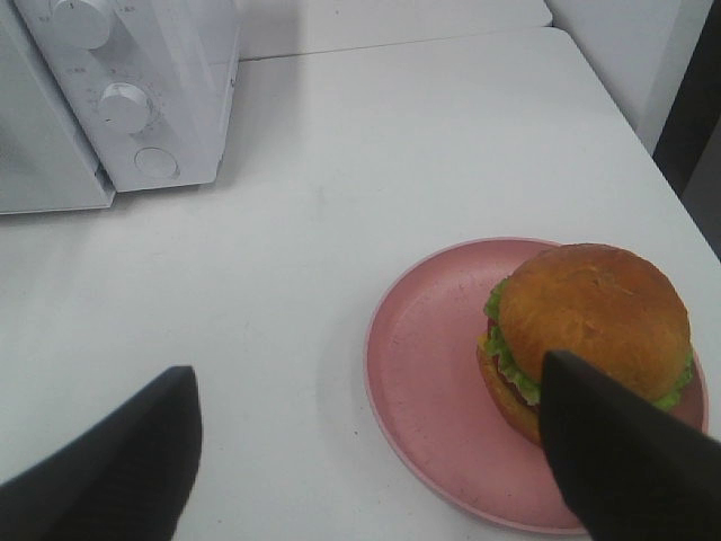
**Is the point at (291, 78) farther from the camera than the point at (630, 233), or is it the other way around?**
The point at (291, 78).

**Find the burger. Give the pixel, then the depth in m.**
(586, 339), 0.26 m

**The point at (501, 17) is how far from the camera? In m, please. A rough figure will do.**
0.73 m.

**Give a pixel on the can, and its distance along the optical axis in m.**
Can't see any can.

